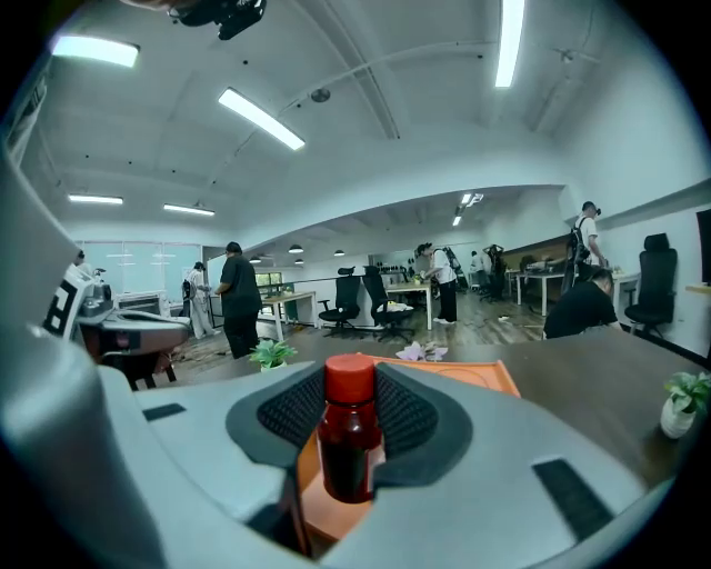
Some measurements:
Prompt: depth check: the spot at pixel (202, 237) vs the spot at pixel (421, 160), which is farther
Use a full sentence.
Response: When the spot at pixel (202, 237) and the spot at pixel (421, 160) are compared by camera distance, the farther is the spot at pixel (202, 237).

Prompt: From where the camera is, is the spot at pixel (264, 343) the more distant one compared to the spot at pixel (331, 149)?
Response: No

Prompt: Who's closer to the camera, the spot at pixel (308, 332) or the spot at pixel (333, 320)? Use a full sentence.
Response: Comparing how far the spot at pixel (308, 332) and the spot at pixel (333, 320) are from the camera, the nearer is the spot at pixel (333, 320).

Prompt: From the camera, how far is the spot at pixel (332, 301)? Use a full sentence.
Response: In this image, the depth of the spot at pixel (332, 301) is roughly 3.11 meters.

